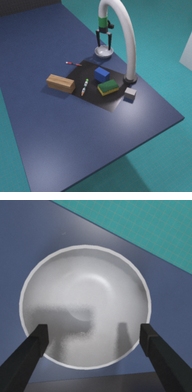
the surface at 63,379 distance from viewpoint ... 23cm.
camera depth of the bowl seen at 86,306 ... 20cm.
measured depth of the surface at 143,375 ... 23cm.
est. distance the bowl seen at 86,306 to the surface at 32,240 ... 10cm.
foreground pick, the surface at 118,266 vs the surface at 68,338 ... The surface at 118,266.
